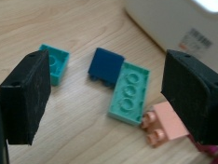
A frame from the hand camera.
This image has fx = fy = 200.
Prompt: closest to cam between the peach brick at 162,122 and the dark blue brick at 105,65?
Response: peach brick

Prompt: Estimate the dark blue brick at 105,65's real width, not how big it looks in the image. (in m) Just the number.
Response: 0.030

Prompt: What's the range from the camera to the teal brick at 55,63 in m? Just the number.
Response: 0.204

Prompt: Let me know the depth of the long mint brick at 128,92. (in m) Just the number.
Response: 0.212

